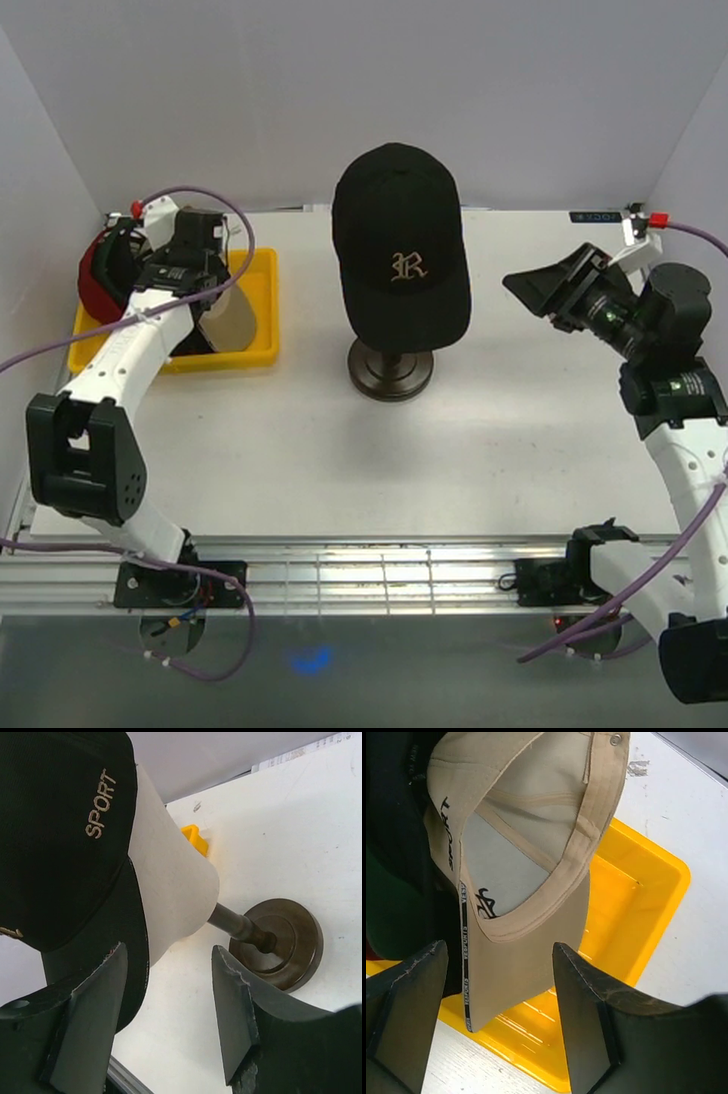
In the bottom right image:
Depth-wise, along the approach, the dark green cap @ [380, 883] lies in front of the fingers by 8.0cm.
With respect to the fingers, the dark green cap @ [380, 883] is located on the left.
